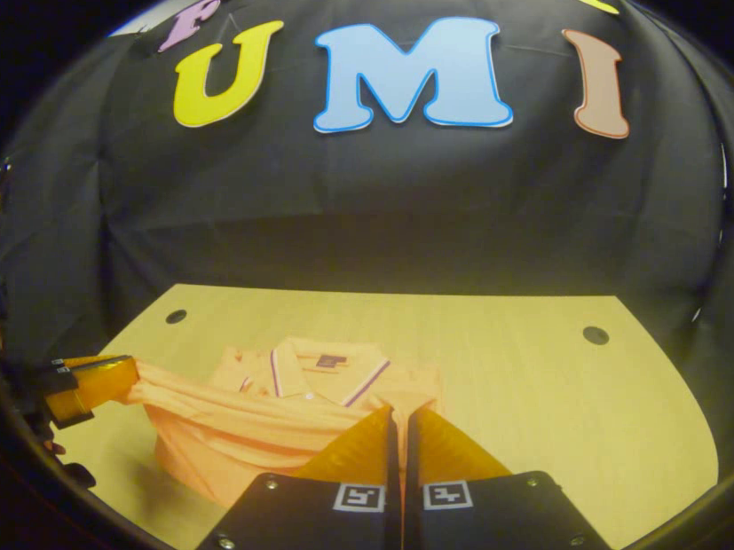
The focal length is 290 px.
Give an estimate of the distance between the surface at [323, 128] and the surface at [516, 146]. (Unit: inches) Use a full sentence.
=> From the surface at [323, 128] to the surface at [516, 146] it is 13.6 in.
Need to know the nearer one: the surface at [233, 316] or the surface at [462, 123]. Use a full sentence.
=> Of the surface at [233, 316] and the surface at [462, 123], the one in front from the camera's view is the surface at [462, 123].
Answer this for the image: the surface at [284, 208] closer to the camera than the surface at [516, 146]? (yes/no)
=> No
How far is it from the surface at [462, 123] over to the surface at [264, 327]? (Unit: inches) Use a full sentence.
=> The surface at [264, 327] lies at a distance from the surface at [462, 123] of about 21.2 in.
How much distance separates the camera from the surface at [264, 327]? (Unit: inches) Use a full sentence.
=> The z-distance from the camera to the surface at [264, 327] is 19.2 in.
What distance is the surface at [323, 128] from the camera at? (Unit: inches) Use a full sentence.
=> The surface at [323, 128] sits 17.7 in from the camera.
